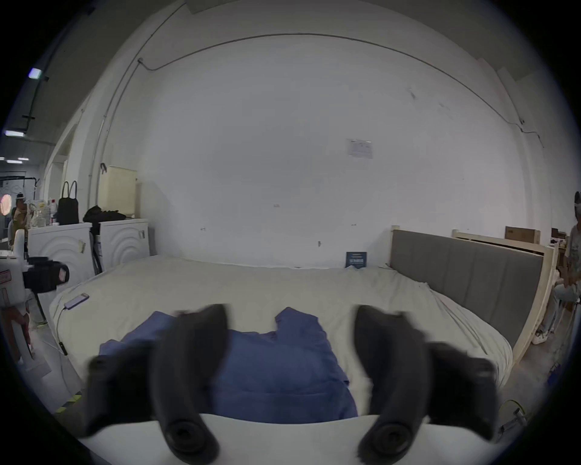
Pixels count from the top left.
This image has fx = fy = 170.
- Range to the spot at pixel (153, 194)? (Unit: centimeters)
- 137.2 centimeters or so.
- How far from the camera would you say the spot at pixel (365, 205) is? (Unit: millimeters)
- 1283 millimeters.
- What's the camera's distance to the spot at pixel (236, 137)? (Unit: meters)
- Around 1.286 meters.
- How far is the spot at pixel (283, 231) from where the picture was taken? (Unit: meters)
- Looks like 1.332 meters.
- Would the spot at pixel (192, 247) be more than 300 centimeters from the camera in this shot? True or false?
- False
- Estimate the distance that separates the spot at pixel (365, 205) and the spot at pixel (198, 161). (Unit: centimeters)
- Just about 149.3 centimeters.
